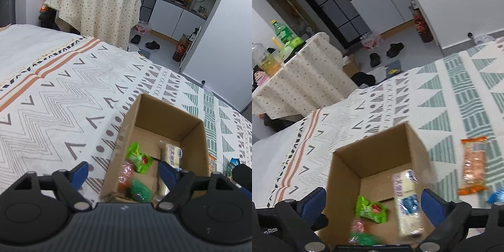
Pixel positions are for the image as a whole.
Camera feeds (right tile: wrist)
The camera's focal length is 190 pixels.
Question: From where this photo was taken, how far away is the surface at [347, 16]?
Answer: The surface at [347, 16] sits about 2.861 m away.

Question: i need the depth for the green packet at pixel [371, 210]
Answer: Roughly 0.310 m from the viewpoint.

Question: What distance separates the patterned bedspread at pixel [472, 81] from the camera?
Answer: Somewhere near 0.440 m.

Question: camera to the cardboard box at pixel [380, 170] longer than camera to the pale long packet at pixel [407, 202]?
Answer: yes

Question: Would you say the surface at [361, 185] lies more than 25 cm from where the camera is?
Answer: yes

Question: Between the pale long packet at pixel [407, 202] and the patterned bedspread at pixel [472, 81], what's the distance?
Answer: That's roughly 0.341 m.

